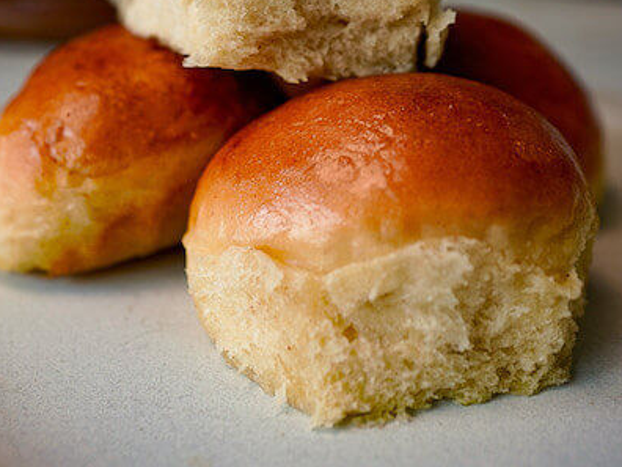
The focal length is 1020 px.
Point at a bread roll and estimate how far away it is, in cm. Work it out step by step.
Pixel: (391, 247)
Edge pixels: (187, 260), (592, 235)
Apparent size = √((592 - 187)² + (260 - 235)²) = 406 px
Actual size ≈ 6.5 cm
Depth = focal length × actual size / apparent size = 1020 × 6.5 / 406 = 16.3 cm
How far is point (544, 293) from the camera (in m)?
0.164
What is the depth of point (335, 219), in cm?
15.8
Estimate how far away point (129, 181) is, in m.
0.195
